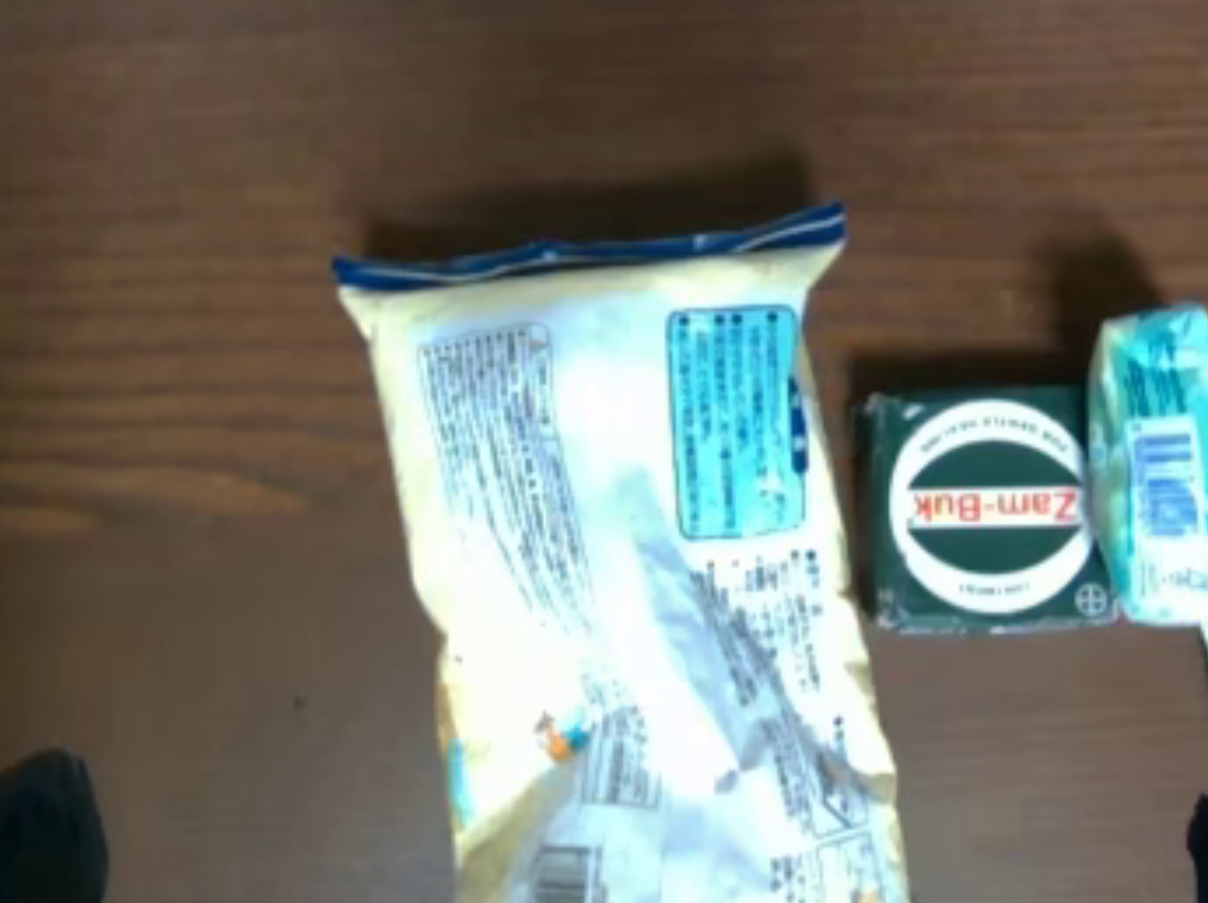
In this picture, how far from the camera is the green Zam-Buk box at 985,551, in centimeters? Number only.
29.6
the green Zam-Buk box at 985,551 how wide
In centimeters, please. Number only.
5.5
